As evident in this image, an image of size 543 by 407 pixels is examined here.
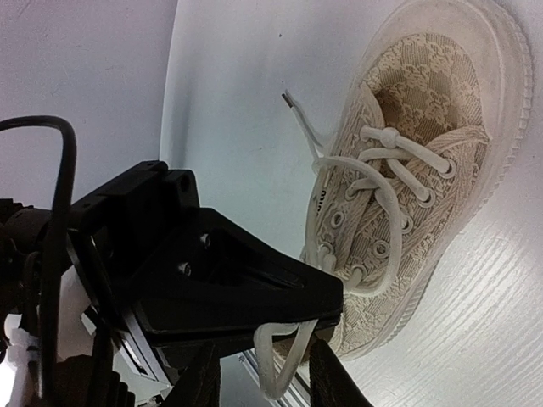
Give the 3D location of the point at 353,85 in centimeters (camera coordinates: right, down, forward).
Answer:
(4.8, -6.5, 14.7)

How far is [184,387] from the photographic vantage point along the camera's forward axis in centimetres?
6.5

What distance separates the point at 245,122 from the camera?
0.319m

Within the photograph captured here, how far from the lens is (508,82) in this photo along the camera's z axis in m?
0.082

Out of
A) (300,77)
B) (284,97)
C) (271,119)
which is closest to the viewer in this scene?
(300,77)

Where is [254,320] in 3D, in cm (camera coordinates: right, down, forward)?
(-0.4, 4.3, 10.2)

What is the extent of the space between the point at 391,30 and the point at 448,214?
0.293 ft

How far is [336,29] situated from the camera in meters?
0.195

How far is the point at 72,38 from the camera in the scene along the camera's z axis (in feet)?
1.277

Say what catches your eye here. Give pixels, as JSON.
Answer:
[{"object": "thin white lace", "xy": [392, 212]}]

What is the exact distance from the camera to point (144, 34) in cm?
46.0

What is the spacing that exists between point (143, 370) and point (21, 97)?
553mm

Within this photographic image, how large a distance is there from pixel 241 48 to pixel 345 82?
0.526ft

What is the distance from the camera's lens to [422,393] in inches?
6.94

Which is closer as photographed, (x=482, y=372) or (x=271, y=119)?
(x=482, y=372)

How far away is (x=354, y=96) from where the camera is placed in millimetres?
145

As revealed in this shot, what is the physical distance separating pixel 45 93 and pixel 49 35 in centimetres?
11.2

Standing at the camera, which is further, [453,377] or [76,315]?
[453,377]
